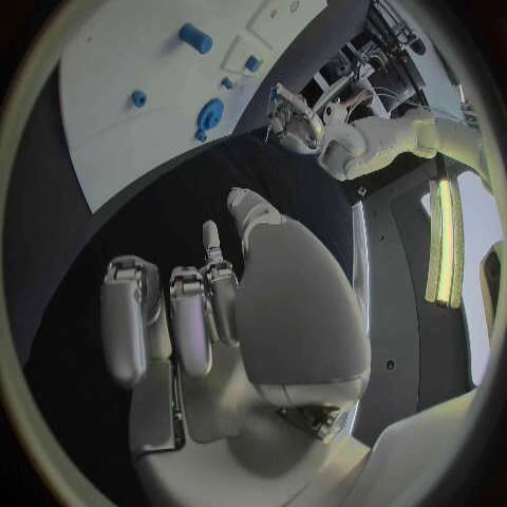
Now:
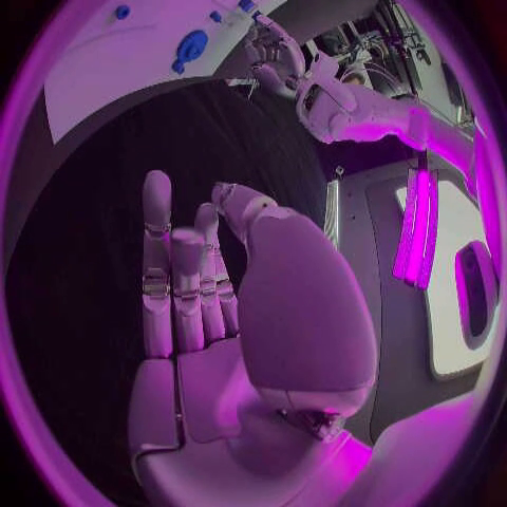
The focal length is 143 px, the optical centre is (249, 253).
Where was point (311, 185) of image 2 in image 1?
[336, 214]
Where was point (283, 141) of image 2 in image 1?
[304, 175]
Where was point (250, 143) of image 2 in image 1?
[273, 184]
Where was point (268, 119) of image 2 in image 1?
[287, 158]
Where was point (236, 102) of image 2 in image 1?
[253, 147]
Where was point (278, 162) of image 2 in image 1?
[301, 198]
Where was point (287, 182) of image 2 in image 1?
[312, 216]
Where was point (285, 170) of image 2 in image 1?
[309, 205]
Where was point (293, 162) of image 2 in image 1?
[315, 194]
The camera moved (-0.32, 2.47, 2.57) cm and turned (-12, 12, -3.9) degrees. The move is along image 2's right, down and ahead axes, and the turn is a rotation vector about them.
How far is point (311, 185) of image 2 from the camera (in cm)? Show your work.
Same point in image 1: (336, 214)
Lens distortion: too large to triangulate
Estimated depth ≈ 188.8 cm
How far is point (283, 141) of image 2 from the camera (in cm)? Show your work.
Same point in image 1: (304, 175)
Lens distortion: too large to triangulate
Estimated depth ≈ 145.2 cm
